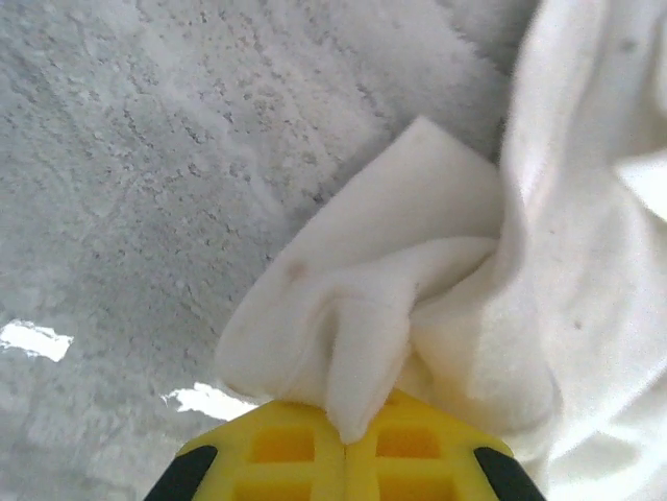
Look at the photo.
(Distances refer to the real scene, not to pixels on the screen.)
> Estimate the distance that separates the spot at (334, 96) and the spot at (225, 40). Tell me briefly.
About 2.7 centimetres apart.
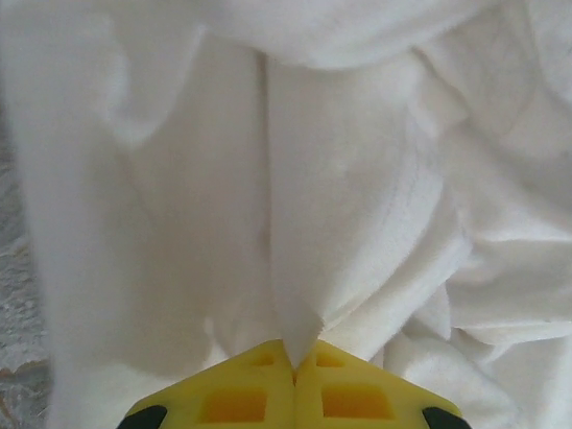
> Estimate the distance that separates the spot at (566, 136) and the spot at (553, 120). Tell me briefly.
About 0.8 centimetres apart.
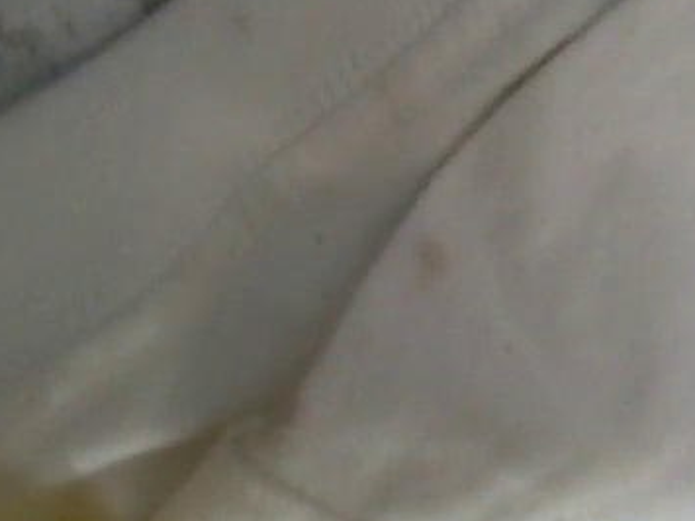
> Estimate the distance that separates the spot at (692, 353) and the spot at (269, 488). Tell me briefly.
About 8.3 centimetres apart.
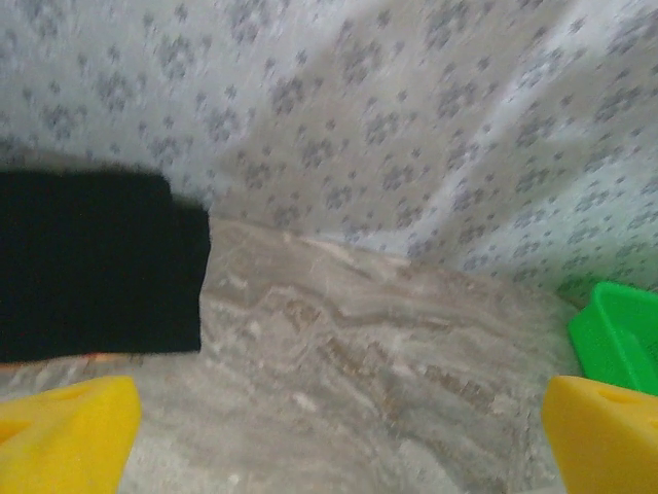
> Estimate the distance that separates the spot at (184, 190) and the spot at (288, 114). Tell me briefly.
About 19.4 centimetres apart.
